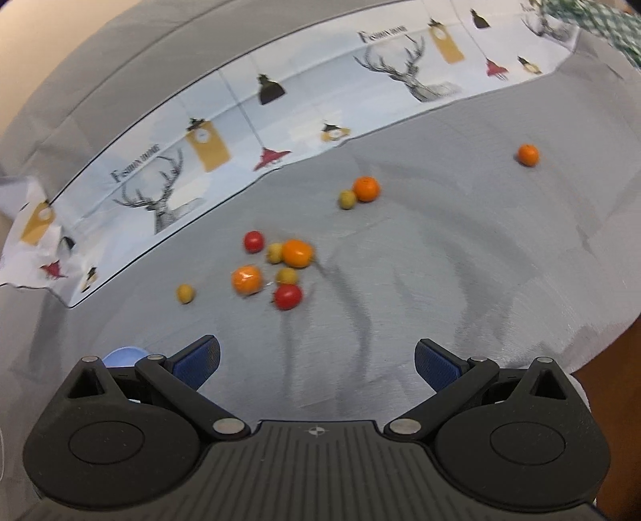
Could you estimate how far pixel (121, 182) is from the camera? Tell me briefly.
Roughly 534 millimetres.
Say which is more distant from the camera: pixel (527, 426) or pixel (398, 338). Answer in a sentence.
I'd go with pixel (398, 338).
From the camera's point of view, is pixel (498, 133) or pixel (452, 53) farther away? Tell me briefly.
Pixel (452, 53), I'd say.
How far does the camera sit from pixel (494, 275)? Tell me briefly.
Estimated at 297 millimetres.
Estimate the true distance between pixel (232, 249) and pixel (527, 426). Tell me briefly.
Just about 440 millimetres.
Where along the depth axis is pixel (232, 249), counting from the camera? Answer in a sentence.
I'd estimate 445 millimetres.
